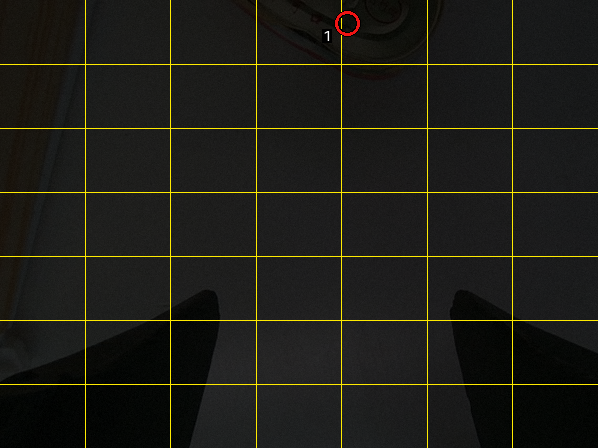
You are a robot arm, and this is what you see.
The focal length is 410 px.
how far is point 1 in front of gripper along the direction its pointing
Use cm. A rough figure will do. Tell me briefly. Roughly 14 cm ahead of the tips.
